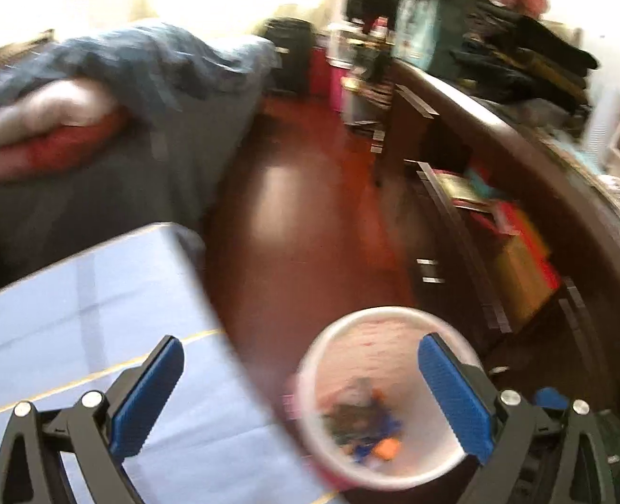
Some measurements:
What's the z-distance of point <461, 62> from the camera? Answer in centimetres. No need to be exact. Format: JSON
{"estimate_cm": 51}
I'd like the distance from the camera to point <478, 404>. Answer in centimetres. No need to be exact. Format: JSON
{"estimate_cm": 6}
What distance separates point <105, 140> from the camera? Answer in centimetres. No need to be exact. Format: JSON
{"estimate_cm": 38}
Depth reading at point <133, 473>? Answer in centimetres. No need to be exact. Format: JSON
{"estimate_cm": 13}
Measured from the camera, is point <295, 55> farther than point <413, 214>? Format: JSON
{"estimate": true}
how far away is point <371, 439> from the camera in this shot
Answer in centimetres. No need to be exact. Format: JSON
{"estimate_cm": 41}
